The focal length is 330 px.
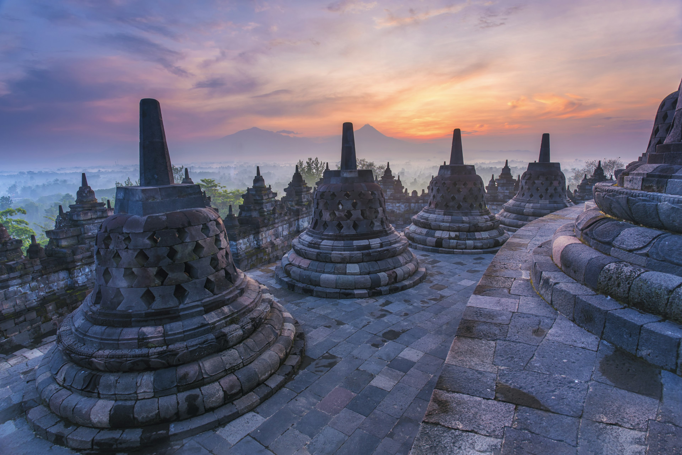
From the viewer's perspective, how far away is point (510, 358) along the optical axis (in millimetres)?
2764

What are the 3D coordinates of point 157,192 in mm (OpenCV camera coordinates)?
(-2448, -462, 4371)

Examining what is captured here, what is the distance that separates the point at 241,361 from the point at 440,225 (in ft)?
29.4

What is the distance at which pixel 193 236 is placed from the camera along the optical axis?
14.4 ft

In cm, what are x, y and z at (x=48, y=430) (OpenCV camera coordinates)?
(-327, 226, 365)

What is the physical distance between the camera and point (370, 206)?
8.40 m

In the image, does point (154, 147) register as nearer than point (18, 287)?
Yes

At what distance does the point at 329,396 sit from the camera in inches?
167

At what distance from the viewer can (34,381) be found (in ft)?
14.5

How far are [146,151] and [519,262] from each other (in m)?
5.76

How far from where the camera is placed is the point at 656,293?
261 cm

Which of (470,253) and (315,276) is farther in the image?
(470,253)

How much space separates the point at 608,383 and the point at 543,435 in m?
0.77

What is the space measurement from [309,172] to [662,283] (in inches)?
2847

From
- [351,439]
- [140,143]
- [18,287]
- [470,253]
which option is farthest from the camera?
[470,253]

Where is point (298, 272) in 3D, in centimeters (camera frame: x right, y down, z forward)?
(-104, 110, 803)

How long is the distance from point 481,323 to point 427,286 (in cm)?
486

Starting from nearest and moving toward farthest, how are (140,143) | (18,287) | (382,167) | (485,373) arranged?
(485,373) → (140,143) → (18,287) → (382,167)

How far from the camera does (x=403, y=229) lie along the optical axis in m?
16.2

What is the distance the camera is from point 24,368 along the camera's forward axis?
551 cm

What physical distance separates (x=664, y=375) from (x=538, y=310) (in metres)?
1.12

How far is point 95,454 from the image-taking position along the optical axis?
3.51 m
